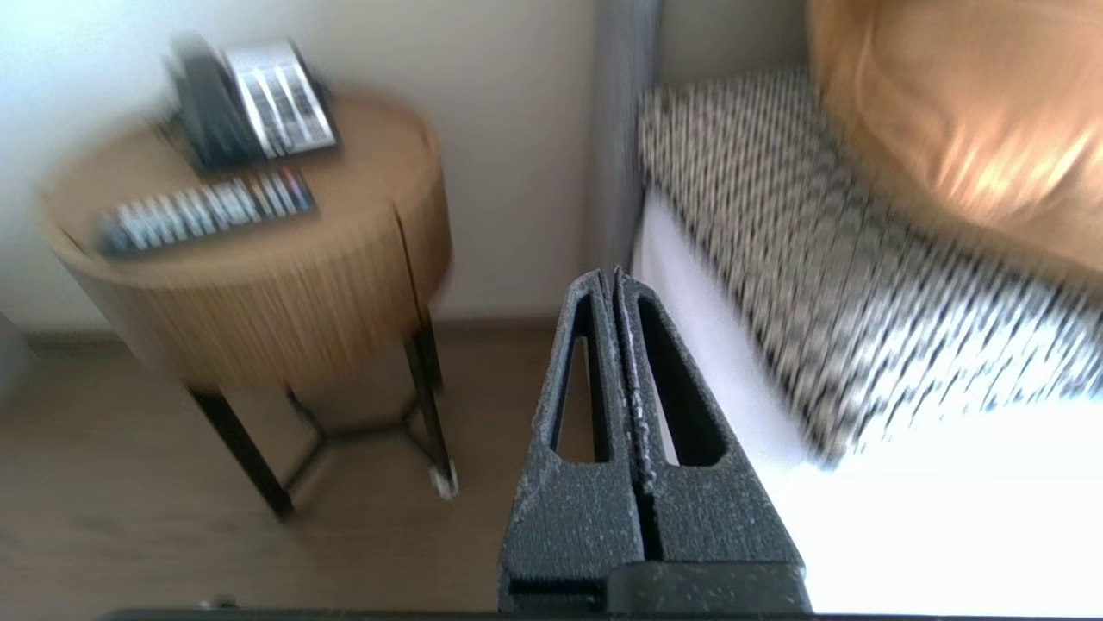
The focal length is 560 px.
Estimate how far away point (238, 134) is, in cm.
56.0
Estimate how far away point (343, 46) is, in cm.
75.0
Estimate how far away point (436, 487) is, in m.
0.938
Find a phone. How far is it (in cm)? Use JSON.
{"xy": [254, 113], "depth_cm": 58.3}
